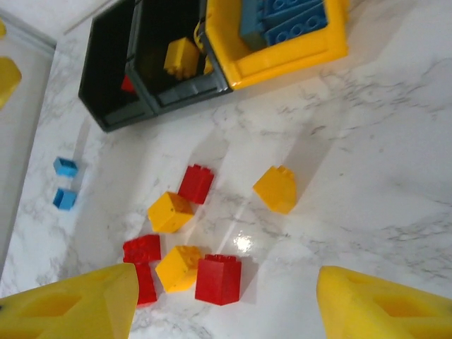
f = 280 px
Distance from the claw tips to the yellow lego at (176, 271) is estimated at 8.3 inches.
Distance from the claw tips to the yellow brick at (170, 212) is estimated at 9.0 inches.
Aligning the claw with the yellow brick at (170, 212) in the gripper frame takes 2.5 inches left and 3.9 inches down.
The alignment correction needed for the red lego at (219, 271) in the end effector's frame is 0.3 inches left and 4.8 inches down.
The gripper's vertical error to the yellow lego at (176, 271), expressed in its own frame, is 5.6 inches down.
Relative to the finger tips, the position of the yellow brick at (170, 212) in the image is higher.
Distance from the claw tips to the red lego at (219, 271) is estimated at 6.9 inches.
